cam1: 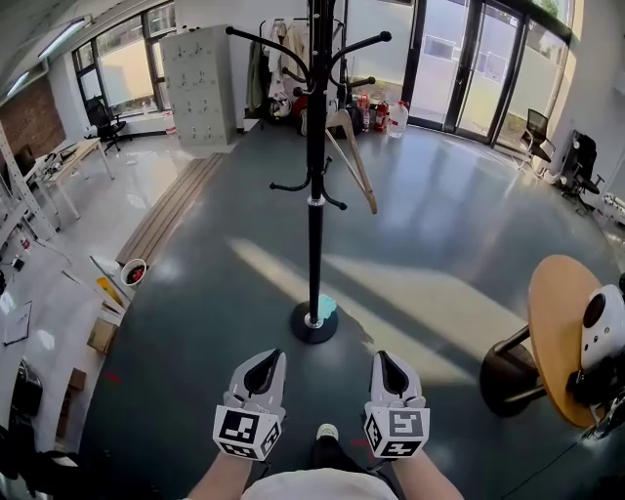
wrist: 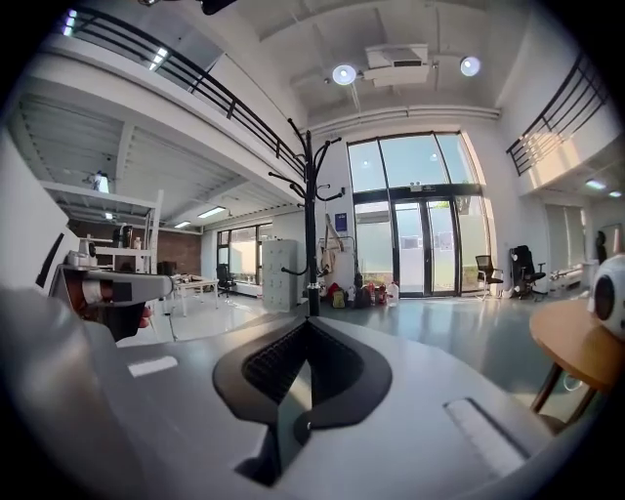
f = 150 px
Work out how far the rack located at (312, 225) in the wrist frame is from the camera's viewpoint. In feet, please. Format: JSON {"answer_ft": 2.1}
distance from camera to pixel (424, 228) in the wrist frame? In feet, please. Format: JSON {"answer_ft": 10.2}
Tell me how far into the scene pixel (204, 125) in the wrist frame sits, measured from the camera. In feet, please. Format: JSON {"answer_ft": 3.9}
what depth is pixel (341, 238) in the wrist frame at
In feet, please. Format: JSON {"answer_ft": 11.6}
